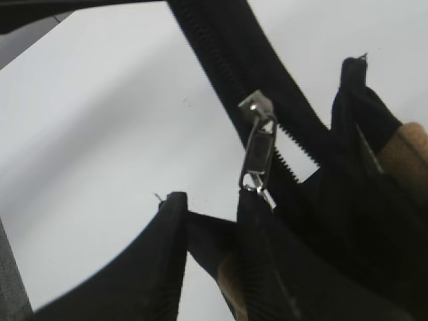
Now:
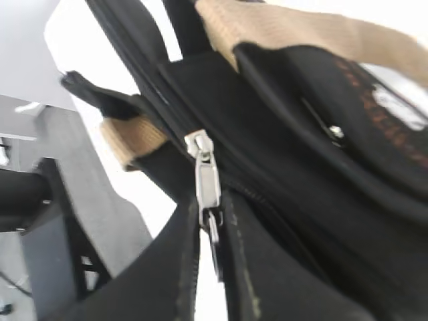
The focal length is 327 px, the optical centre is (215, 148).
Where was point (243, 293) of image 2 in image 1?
on the gripper
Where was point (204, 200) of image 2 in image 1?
moved
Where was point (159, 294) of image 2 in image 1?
on the gripper
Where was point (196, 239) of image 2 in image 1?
on the gripper
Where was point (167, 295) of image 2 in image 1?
on the gripper
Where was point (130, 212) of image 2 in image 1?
out of view
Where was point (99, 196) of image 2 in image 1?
out of view
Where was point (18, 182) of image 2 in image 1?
out of view
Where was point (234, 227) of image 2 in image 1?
on the gripper
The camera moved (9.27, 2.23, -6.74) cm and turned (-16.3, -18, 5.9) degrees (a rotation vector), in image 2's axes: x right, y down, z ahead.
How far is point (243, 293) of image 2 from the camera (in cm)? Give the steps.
Match in image 1: it moves with the camera, so can't triangulate
Depth ~ 6.4 cm
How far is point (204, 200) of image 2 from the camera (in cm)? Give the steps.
Match in image 1: it moved, so can't triangulate
Depth ~ 10.6 cm
